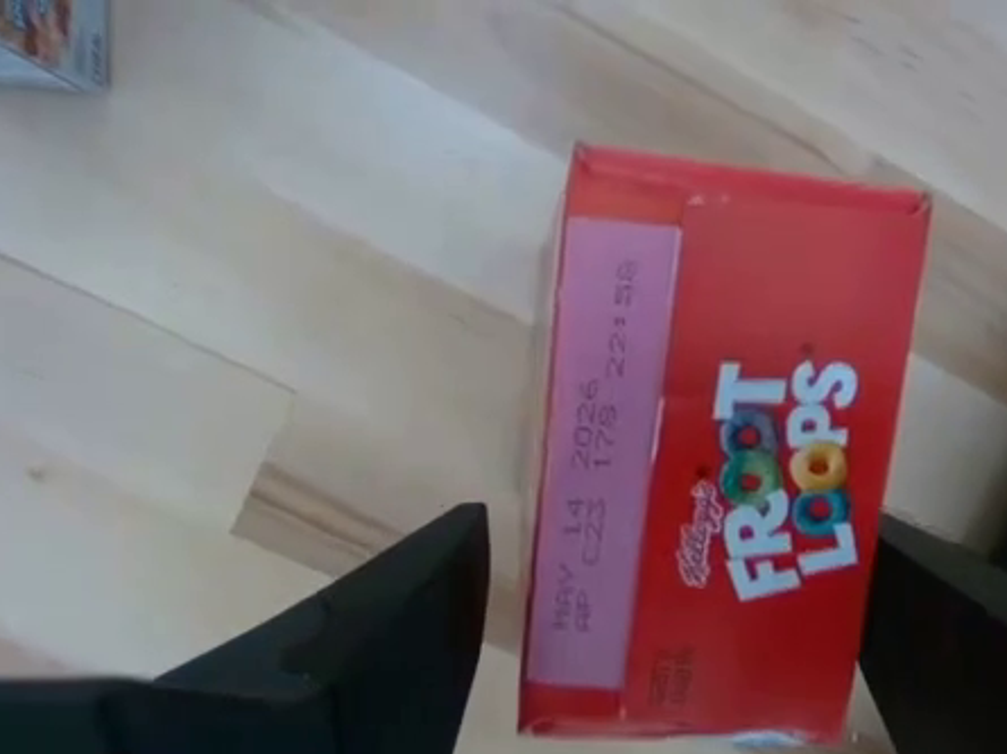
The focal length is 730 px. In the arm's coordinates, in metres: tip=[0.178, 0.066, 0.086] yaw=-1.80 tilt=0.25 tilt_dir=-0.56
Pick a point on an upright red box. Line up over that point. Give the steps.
Upright red box: pixel (725, 510)
Spot straight below the gripper: (667, 536)
Offset right in the picture ≈ 0.003 m
Offset up in the picture ≈ 0.009 m
Picture right, in the arm's axes = (cos(yaw), sin(yaw)) = (cos(-1.80), sin(-1.80)) = (-0.227, -0.974)
Picture up, in the arm's axes = (-sin(yaw), cos(yaw)) = (0.974, -0.227)
Move = offset right × picture right + offset up × picture up = 0.003 × (-0.227, -0.974) + 0.009 × (0.974, -0.227) = (0.008, -0.005) m
Goal = tip + move = (0.178, 0.066) + (0.008, -0.005) = (0.186, 0.061) m
Distance to move = √(0.008² + (-0.005)²) = 0.009 m
Lined up already (within 0.02 m)? 0.009 < 0.02, so yes
